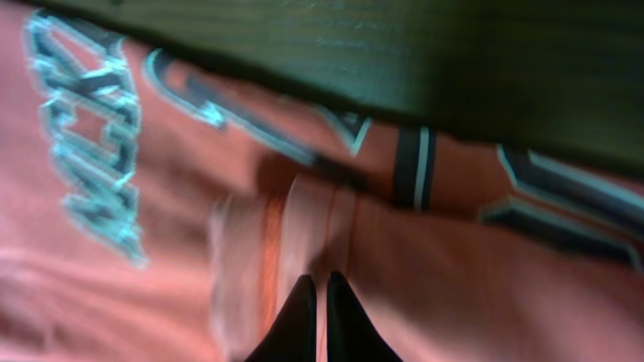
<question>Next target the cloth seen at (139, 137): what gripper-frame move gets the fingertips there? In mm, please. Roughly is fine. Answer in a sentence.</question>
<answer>The fingertips will meet the cloth seen at (139, 137) after a gripper-frame move of 70 mm to the left, 33 mm up and 50 mm forward.</answer>
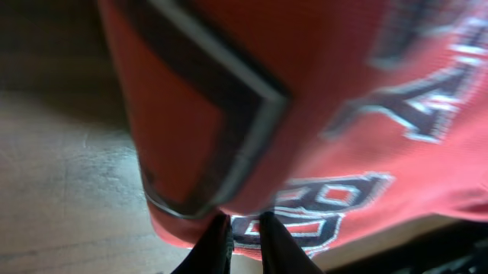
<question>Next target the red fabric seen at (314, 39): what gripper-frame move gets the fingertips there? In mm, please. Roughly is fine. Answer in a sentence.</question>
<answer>The fingertips will meet the red fabric seen at (314, 39) after a gripper-frame move of 22 mm to the right, 66 mm up and 10 mm forward.</answer>
